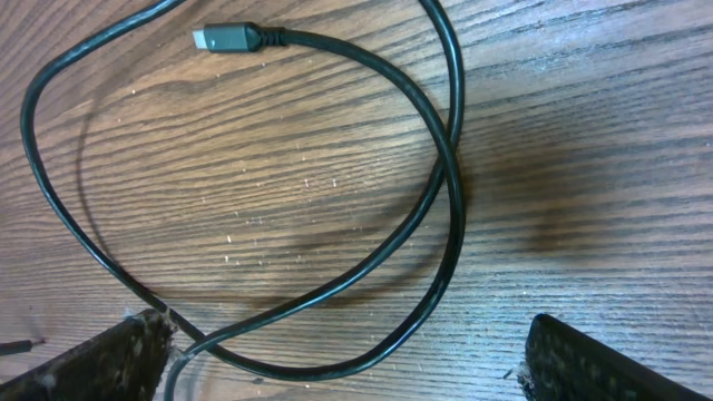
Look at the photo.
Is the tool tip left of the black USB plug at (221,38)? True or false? False
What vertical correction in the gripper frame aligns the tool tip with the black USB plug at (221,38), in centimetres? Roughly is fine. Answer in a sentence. Move 7 cm up.
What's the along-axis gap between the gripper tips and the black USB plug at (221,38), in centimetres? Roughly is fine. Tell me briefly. Around 8 cm to go.
